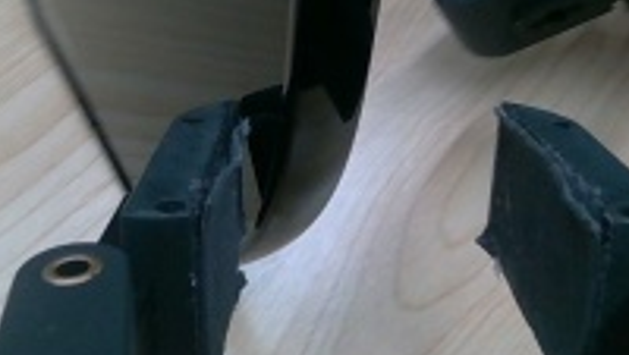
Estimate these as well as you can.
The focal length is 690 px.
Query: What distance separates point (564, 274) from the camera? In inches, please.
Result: Roughly 3.3 inches.
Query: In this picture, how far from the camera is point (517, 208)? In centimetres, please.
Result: Somewhere near 9.9 centimetres.
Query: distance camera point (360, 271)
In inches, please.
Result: It's 6.7 inches away.
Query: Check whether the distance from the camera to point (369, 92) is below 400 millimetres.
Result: yes
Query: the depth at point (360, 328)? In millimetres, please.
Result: The camera is 161 millimetres from point (360, 328).
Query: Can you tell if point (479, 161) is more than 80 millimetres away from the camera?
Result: yes
